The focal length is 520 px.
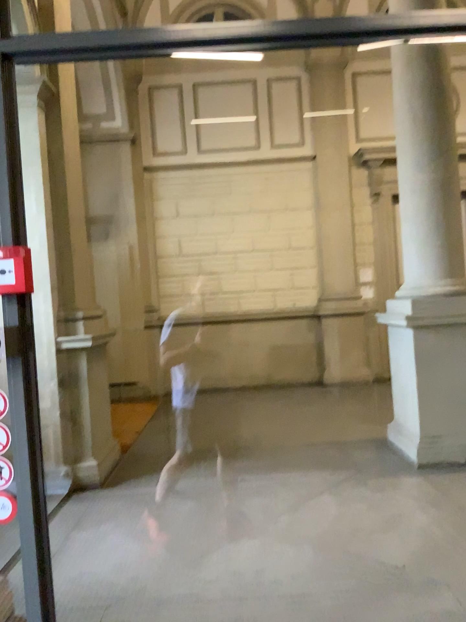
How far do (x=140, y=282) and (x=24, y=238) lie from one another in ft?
1.21

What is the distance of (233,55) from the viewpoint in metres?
1.60

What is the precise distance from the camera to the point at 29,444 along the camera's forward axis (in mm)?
1555

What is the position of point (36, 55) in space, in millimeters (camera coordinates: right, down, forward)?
(-584, -748, 1528)

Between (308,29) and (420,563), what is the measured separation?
8.99 ft

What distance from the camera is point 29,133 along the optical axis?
1.56 meters

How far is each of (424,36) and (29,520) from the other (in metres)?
1.88

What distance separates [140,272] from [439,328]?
3510 mm

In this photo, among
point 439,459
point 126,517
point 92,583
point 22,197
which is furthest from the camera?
point 439,459

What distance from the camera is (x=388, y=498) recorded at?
375 cm

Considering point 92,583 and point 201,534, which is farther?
point 201,534

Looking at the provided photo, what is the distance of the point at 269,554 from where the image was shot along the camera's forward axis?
3.10m

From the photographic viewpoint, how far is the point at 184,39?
1.54m

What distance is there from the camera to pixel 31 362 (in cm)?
158

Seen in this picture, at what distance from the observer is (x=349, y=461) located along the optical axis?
14.7 feet

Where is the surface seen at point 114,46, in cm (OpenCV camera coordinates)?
(-35, -78, 153)

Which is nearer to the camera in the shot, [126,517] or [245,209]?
[245,209]

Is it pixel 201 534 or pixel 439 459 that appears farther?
pixel 439 459

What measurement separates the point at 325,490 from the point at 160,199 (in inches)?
121

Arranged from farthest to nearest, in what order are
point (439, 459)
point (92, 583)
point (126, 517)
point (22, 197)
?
point (439, 459)
point (126, 517)
point (92, 583)
point (22, 197)

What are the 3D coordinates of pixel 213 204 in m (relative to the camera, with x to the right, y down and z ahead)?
(-0.06, -0.32, 1.56)

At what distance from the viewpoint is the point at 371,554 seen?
3.00 meters

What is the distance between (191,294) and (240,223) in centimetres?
26
